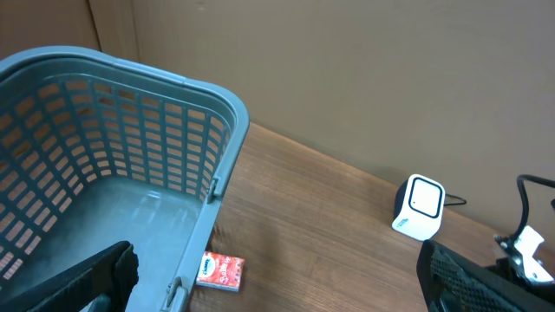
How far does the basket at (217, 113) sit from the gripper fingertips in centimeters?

approx. 32.8 cm

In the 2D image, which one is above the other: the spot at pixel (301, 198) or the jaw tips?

the spot at pixel (301, 198)

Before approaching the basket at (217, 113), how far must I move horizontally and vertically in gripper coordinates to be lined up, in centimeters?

left: 8.6 cm, down: 4.7 cm

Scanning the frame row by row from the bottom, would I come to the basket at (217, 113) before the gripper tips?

no

